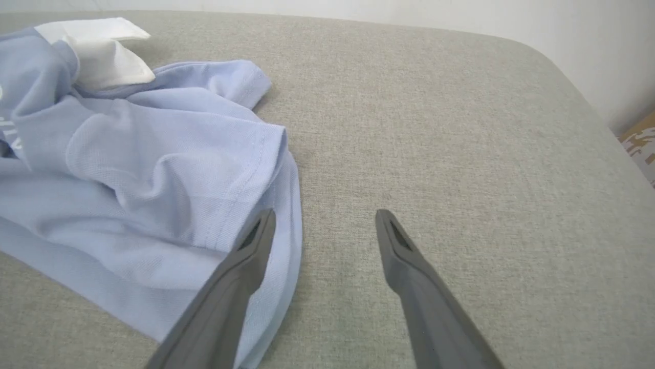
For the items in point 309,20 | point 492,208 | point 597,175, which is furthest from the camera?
point 309,20

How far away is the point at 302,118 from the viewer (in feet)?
0.704

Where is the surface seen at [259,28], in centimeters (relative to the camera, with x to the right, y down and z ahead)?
(-8.4, -19.6, 31.5)

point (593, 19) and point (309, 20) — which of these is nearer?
point (309, 20)

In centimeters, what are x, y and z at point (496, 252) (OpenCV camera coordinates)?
(11.5, 4.6, 16.8)

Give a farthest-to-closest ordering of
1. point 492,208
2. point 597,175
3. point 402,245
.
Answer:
point 597,175 > point 492,208 > point 402,245

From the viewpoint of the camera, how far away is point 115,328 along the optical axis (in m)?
0.139

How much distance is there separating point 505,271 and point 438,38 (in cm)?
30.9

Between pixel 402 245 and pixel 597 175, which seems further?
pixel 597 175

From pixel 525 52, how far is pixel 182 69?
43.5 cm

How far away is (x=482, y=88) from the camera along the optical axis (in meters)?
0.266

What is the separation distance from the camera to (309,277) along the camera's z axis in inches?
6.13

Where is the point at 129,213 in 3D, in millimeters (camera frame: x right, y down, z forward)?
(-109, 17, 137)

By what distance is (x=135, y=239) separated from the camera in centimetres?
13.9

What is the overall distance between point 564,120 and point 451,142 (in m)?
0.153

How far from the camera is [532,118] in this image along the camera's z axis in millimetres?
248

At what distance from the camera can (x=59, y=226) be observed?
139mm

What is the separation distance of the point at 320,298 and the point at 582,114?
348mm

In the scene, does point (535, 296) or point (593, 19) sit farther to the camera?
point (593, 19)

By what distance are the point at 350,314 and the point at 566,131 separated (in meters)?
0.277

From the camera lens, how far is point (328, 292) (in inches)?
6.02

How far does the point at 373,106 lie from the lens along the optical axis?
23.0 centimetres

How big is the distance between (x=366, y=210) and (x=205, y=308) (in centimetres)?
12.6
